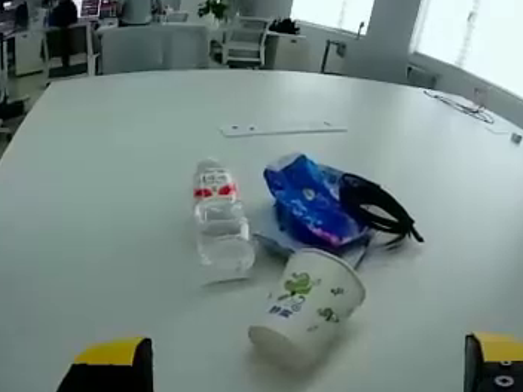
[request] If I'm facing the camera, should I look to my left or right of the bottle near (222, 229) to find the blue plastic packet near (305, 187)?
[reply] Left.
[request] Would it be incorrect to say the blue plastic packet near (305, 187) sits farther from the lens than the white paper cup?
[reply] No.
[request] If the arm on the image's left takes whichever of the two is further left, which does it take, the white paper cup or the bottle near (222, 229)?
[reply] The bottle.
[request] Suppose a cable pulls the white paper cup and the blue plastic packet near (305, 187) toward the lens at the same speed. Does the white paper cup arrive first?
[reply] Yes.
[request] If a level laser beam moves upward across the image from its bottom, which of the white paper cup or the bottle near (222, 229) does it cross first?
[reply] The white paper cup.
